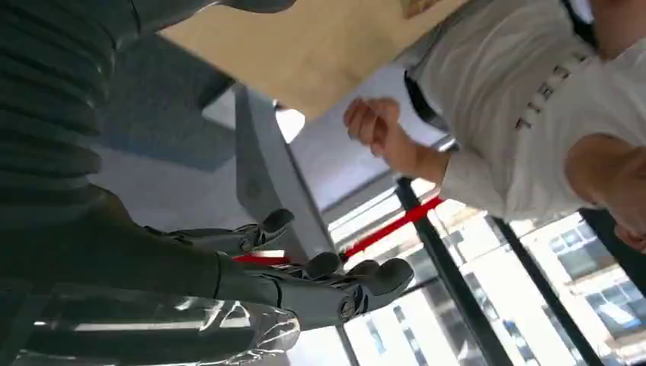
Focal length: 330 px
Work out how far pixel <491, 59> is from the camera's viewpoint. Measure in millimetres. 685 millimetres
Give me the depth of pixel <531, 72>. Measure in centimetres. 63.2 centimetres
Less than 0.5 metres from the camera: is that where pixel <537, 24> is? no
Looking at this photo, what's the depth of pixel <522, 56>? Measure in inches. 25.8 inches
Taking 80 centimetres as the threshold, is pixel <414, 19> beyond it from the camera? no
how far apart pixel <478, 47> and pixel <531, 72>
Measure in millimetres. 120 millimetres
